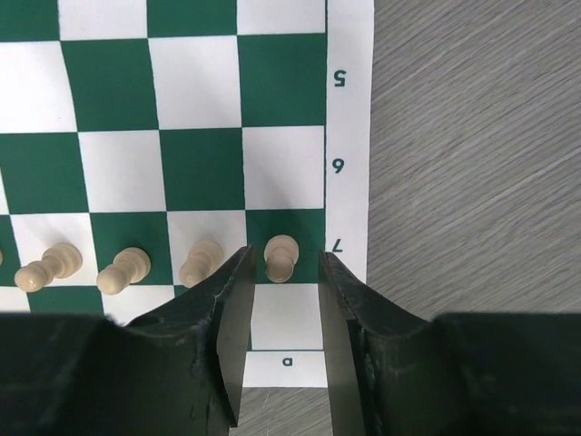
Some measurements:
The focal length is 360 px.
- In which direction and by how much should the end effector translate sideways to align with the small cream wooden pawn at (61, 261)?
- left 10.2 centimetres
